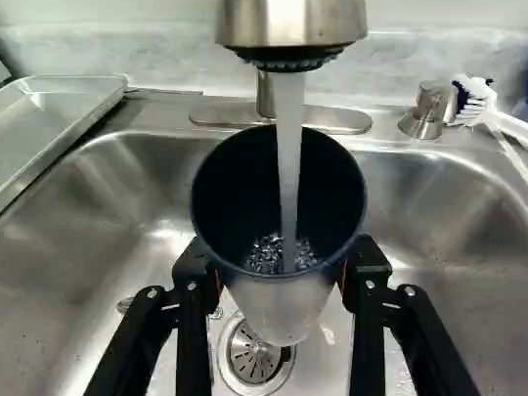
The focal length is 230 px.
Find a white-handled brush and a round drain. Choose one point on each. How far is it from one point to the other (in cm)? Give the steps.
White-handled brush: at (479, 110), depth ≈ 28.6 cm
Round drain: at (253, 367), depth ≈ 32.4 cm
Offset across the image ≈ 45.1 cm
Depth offset = 32.4 - 28.6 = 3.8 cm
Straight-line distance = √(offset across the image² + depth offset²) = √(45.1² + 3.8²) = 45.3 cm
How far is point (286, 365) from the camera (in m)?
0.323
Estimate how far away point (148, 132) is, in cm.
33.2
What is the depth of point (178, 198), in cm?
41.4
